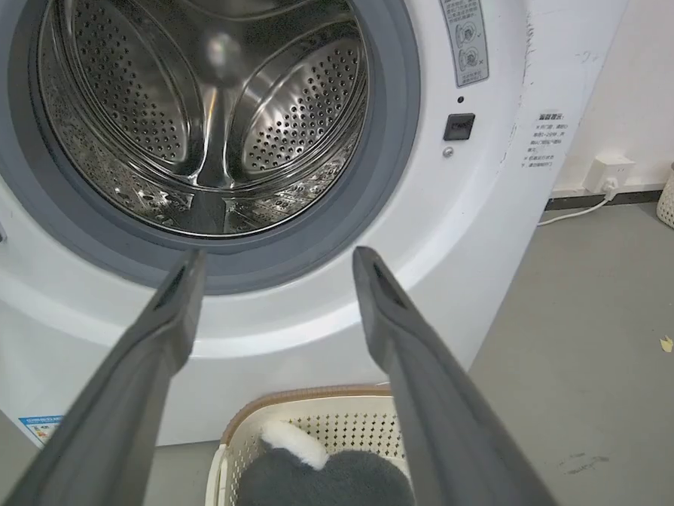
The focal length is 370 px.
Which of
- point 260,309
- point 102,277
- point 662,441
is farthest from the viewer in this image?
point 662,441

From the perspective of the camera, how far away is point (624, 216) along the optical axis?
1.13 m

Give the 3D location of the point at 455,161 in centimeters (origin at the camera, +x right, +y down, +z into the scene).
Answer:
(10.2, -8.0, 33.3)

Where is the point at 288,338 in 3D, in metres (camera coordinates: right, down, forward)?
(-0.057, 0.098, 0.420)

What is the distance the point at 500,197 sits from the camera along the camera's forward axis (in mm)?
345

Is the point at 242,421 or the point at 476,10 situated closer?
the point at 476,10

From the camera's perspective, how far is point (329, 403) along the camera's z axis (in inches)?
19.02

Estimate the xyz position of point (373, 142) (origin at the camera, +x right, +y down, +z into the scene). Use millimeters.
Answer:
(30, -96, 323)

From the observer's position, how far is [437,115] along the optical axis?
304 mm

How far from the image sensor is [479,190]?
1.131 feet

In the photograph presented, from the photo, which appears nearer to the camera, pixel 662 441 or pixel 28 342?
pixel 28 342

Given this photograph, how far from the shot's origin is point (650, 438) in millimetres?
630

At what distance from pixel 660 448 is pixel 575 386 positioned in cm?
13.5

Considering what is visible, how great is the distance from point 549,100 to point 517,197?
0.280ft

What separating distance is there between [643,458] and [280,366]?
58.2cm

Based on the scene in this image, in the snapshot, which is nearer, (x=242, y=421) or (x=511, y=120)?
(x=511, y=120)

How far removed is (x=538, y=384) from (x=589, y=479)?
0.15 metres

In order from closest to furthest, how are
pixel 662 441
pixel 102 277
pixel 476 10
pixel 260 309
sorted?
1. pixel 476 10
2. pixel 102 277
3. pixel 260 309
4. pixel 662 441

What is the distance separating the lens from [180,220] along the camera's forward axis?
42.8cm

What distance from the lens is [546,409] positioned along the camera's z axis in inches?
25.83

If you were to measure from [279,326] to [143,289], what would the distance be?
0.502 ft

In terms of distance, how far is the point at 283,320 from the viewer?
1.362 feet

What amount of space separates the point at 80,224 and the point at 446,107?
0.33 meters
